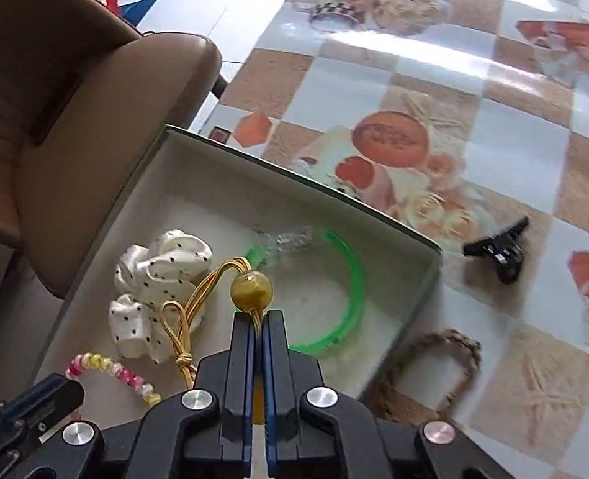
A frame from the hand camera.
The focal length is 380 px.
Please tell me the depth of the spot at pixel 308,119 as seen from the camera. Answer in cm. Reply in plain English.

That's 26.7 cm.

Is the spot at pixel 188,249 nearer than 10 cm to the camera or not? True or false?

False

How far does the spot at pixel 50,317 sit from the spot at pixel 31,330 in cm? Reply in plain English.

About 13.0 cm, straight-line.

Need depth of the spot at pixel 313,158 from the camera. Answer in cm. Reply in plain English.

25.6 cm from the camera.

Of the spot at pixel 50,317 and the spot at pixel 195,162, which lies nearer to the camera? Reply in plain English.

The spot at pixel 195,162 is the nearer one.

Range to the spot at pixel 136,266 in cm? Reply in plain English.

It's about 21.2 cm away.

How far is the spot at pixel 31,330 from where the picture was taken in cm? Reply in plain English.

Maybe 111.9 cm.

